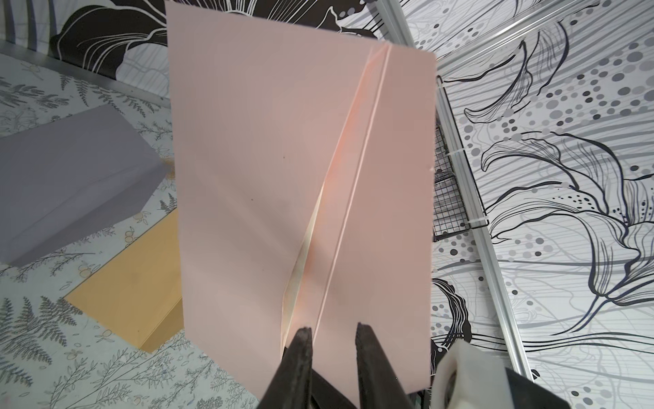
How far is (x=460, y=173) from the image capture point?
52.6 centimetres

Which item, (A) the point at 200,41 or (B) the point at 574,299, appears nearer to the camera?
(A) the point at 200,41

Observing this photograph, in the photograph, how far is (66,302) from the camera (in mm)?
284

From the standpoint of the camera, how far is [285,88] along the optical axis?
0.094 meters

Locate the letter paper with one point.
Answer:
(300, 263)

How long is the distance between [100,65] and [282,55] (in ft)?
1.580

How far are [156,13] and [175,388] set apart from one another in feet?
1.700

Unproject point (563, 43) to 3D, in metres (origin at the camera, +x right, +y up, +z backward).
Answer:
(0.468, 0.306, -0.463)

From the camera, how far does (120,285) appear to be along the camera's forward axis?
0.328 metres

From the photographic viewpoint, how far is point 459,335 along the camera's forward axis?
0.547m

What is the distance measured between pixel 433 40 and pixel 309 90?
54.2cm

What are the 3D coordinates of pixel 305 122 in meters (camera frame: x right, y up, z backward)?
(-0.011, 0.032, -0.094)

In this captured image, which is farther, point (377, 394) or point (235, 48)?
point (235, 48)

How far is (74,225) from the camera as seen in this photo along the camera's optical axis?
30.6 cm

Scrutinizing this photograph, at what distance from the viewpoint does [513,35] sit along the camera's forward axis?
1.615ft

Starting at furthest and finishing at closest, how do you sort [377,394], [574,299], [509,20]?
[509,20], [574,299], [377,394]

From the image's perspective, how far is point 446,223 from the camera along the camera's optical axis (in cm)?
54.5

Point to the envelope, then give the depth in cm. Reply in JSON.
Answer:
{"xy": [269, 176], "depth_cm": 10.9}

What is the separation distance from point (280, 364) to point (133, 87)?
55.1 centimetres
